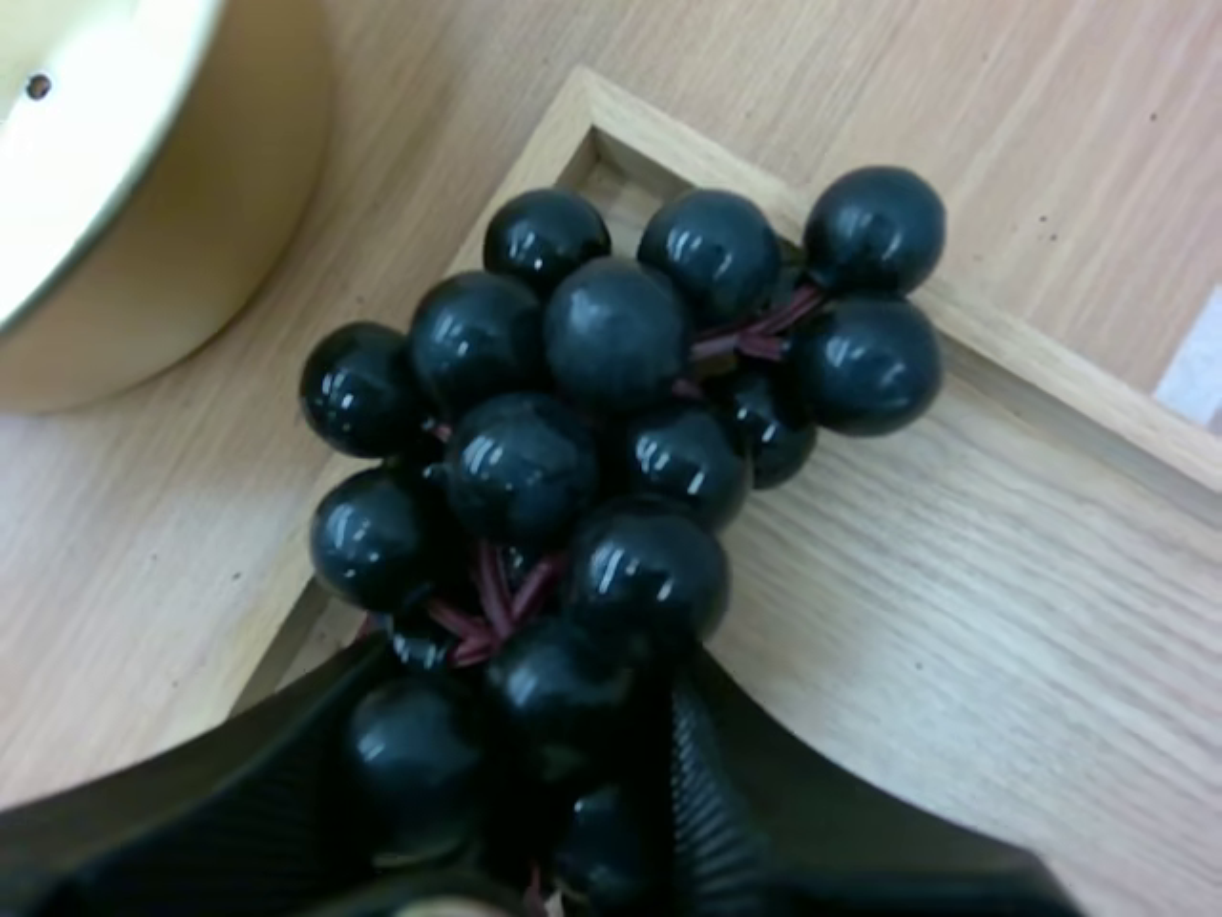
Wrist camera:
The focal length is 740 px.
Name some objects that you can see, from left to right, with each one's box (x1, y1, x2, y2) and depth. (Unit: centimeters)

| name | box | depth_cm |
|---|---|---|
| beige metal pot | [0, 0, 328, 411] | 8.8 |
| wooden tray | [453, 71, 1222, 913] | 13.6 |

